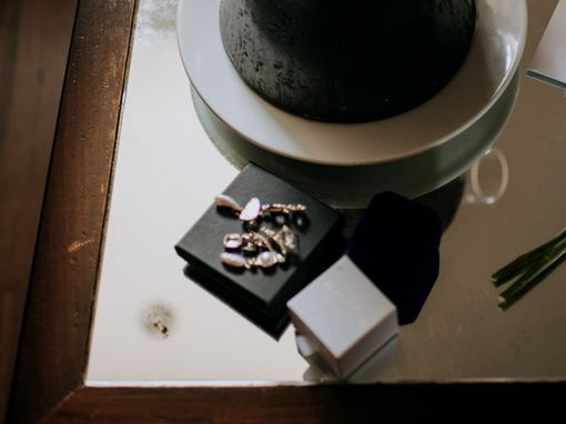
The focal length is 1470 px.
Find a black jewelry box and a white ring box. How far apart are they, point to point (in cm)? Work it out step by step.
Black jewelry box: pixel (262, 281), depth ~ 91.5 cm
White ring box: pixel (342, 319), depth ~ 88.7 cm
Difference across the image ~ 5.4 cm
Depth difference = 91.5 - 88.7 = 2.8 cm
Total distance = sqrt(difference across the image**2 + depth difference**2) = sqrt(5.4**2 + 2.8**2) = 6.1 cm
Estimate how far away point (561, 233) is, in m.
0.98
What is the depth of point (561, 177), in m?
1.01
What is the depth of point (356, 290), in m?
0.89
